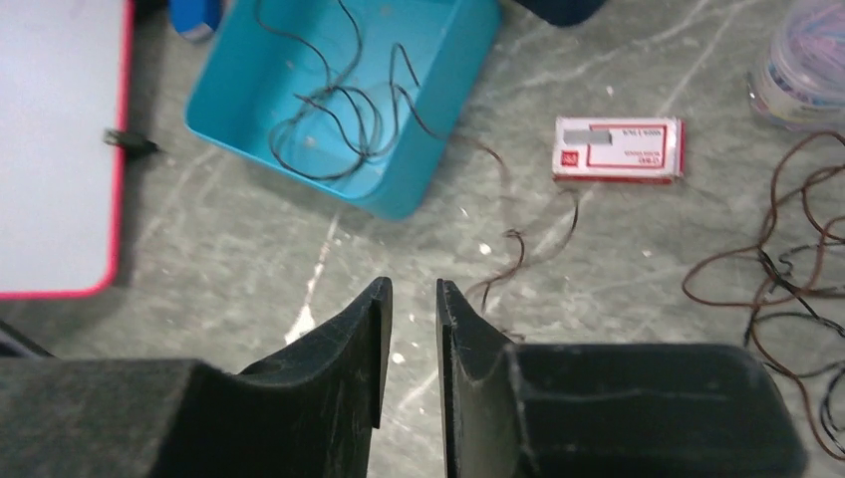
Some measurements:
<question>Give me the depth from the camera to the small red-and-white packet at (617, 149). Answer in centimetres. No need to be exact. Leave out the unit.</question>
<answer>26</answer>
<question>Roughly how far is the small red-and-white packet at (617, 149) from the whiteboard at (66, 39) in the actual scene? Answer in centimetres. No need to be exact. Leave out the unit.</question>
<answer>47</answer>
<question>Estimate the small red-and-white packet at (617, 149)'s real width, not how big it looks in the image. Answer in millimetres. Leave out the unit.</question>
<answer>39</answer>
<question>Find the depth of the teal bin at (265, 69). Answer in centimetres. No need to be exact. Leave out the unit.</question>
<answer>36</answer>
